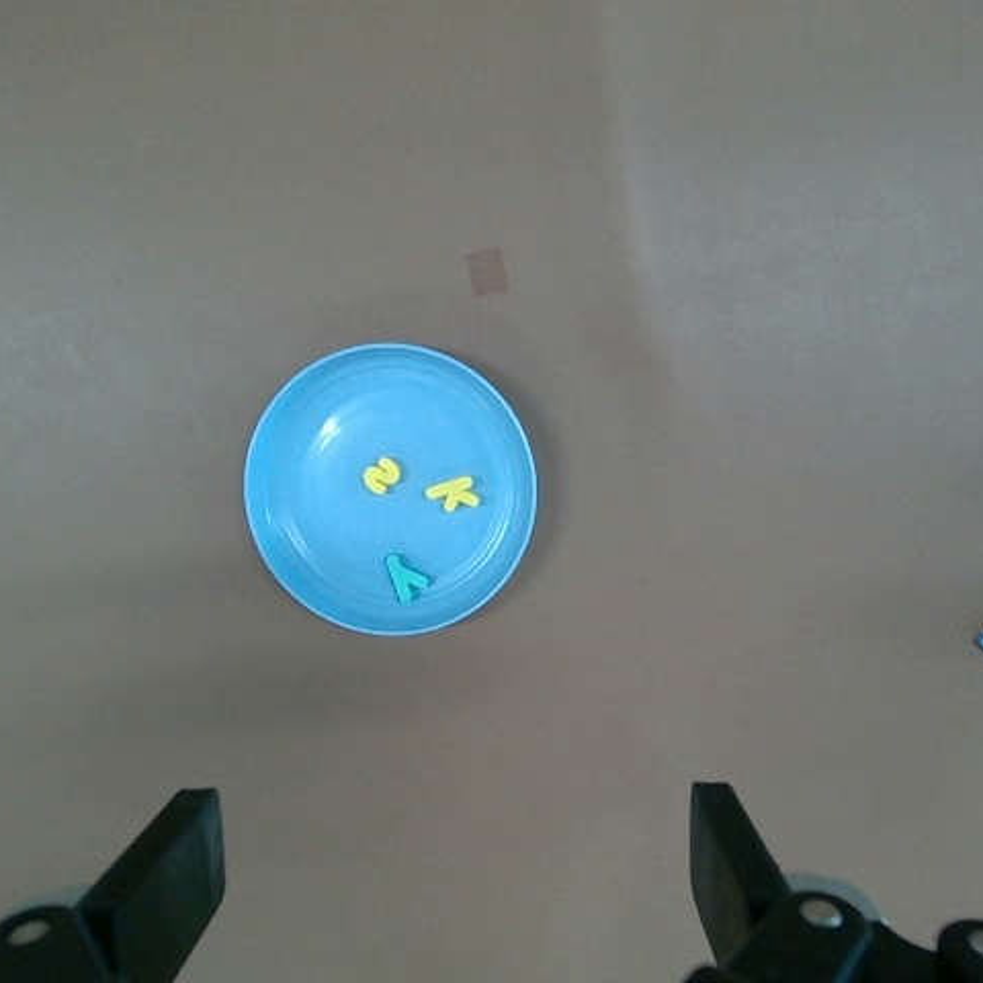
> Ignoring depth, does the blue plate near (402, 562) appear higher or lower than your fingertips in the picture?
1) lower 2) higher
2
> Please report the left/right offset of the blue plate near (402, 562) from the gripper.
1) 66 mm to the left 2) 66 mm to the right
1
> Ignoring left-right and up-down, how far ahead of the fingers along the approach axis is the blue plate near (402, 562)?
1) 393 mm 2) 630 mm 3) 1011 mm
1
